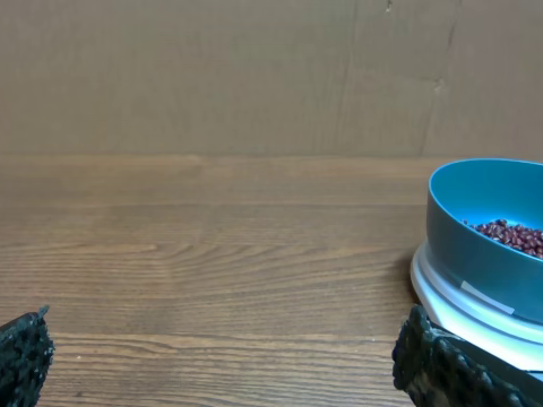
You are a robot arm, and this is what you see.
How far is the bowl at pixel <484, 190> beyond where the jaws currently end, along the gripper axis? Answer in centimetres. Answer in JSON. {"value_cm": 25.1}
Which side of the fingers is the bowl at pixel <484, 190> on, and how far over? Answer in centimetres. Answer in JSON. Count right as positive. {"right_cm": 24.5}
